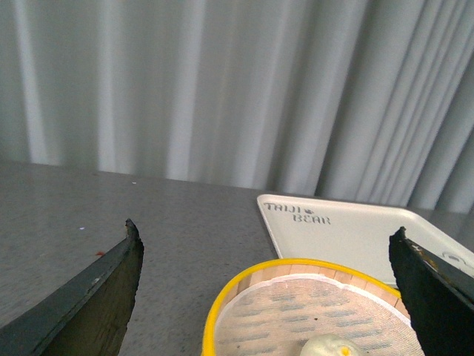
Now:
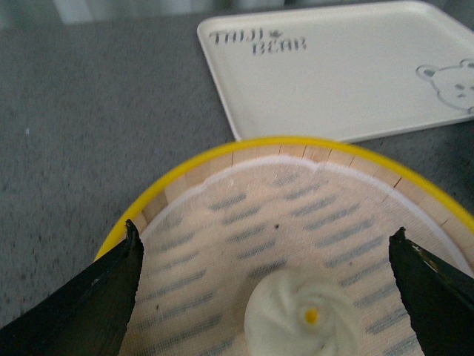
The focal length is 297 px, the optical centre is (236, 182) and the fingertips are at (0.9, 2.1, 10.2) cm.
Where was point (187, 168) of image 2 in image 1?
[264, 266]
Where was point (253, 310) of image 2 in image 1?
[307, 349]
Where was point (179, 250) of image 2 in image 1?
[252, 318]
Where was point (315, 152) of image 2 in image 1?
[342, 276]
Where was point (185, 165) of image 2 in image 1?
[263, 264]
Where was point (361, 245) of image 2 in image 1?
[375, 343]
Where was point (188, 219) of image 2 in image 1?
[258, 302]
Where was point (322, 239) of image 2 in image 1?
[347, 333]
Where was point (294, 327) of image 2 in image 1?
out of view
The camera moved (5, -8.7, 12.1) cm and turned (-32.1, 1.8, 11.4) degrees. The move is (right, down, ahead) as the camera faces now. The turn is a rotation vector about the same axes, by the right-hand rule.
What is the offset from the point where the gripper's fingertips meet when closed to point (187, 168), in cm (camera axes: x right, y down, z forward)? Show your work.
Same point in image 1: (264, 266)
Lens distortion: small
Corrected for the turn = (264, 266) rotated by (32.1, -1.8, -11.4) degrees = (254, 90)
Shift in y = 90 − 168 = -78 px
Pixels from centre = 90 − 182 = -92 px
Depth = (focal length × move down − pixels from centre × move ahead) ÷ shift = (297 × (-8.7) − (-92) × 12.1) ÷ (-78) = (-2583.9 − (-1113.2)) ÷ (-78) = -1470.7 ÷ (-78) = 18.9 cm
Right of the camera = (x − centre x) × depth ÷ focal length = (187 − 236) × 18.9 ÷ 297 = -3.1 cm
Down from the camera = (y − centre y) × depth ÷ focal length = (168 − 182) × 18.9 ÷ 297 = -0.9 cm
From the fingertips = (right, down, depth) − fingertips = (-3.1, -0.9, 18.9) − (0.9, 2.1, 10.2) = (-4.0, -3.0, 8.7) cm
Between the fingers? no
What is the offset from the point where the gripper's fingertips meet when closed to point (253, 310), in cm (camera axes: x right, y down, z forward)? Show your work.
Same point in image 1: (307, 349)
Lens distortion: small
Corrected for the turn = (307, 349) rotated by (32.1, -1.8, -11.4) degrees = (301, 154)
Shift in y = 154 − 310 = -156 px
Pixels from centre = 154 − 182 = -28 px
Depth = (focal length × move down − pixels from centre × move ahead) ÷ shift = (297 × (-8.7) − (-28) × 12.1) ÷ (-156) = (-2583.9 − (-338.8)) ÷ (-156) = -2245.1 ÷ (-156) = 14.4 cm
Right of the camera = (x − centre x) × depth ÷ focal length = (253 − 236) × 14.4 ÷ 297 = 0.8 cm
Down from the camera = (y − centre y) × depth ÷ focal length = (310 − 182) × 14.4 ÷ 297 = 6.2 cm
From the fingertips = (right, down, depth) − fingertips = (0.8, 6.2, 14.4) − (0.9, 2.1, 10.2) = (-0.1, 4.1, 4.2) cm
Between the fingers? no
